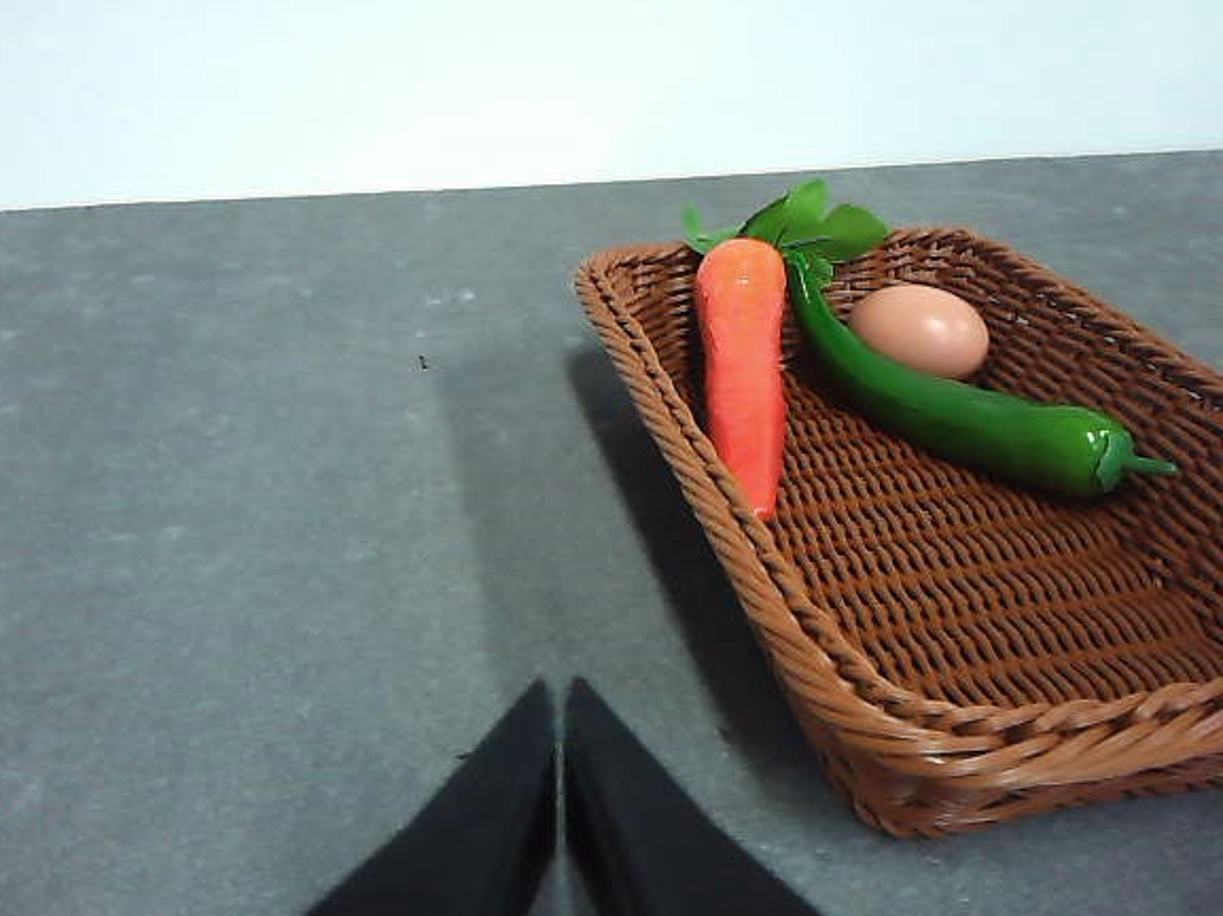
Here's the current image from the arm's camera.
Which side of the green pepper at (x=969, y=418), right or left from the camera's view, can a gripper come in from sideways with no risk of bumping the carrot?
[A] right
[B] left
A
Sharing only one half of the picture, left or right, which half would mostly show the green pepper at (x=969, y=418)?
[A] left
[B] right
B
Suppose the image is mirrored so that its top and bottom trade places. Is the egg at (x=920, y=331) then on the right or left side?
[A] right
[B] left
A
